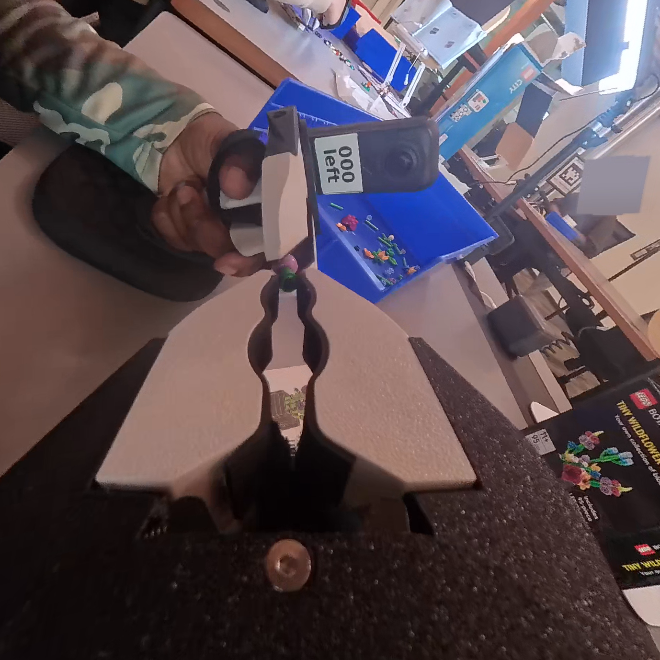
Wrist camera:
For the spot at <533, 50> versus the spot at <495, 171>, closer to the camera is the spot at <533, 50>.
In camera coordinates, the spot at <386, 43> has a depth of 135.9 centimeters.
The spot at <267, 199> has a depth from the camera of 14.7 centimeters.
